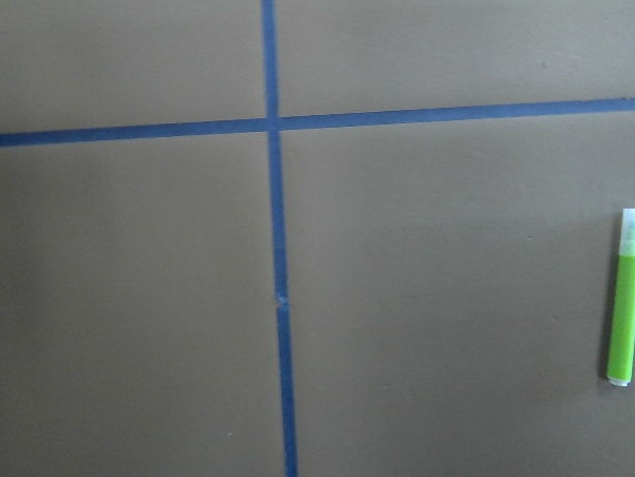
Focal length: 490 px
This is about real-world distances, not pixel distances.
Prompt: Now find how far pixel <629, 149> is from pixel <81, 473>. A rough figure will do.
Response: They're about 48 cm apart.

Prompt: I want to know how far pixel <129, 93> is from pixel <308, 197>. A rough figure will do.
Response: Around 16 cm, point to point.

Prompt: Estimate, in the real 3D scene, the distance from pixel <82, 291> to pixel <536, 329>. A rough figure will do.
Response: About 35 cm apart.

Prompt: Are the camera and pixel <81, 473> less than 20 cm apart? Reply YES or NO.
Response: NO.

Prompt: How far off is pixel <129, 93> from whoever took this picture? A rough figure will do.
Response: It's 37 cm away.

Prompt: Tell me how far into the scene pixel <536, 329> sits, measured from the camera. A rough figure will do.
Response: Looks like 37 cm.

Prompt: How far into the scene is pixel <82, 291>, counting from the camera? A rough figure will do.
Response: Maybe 37 cm.

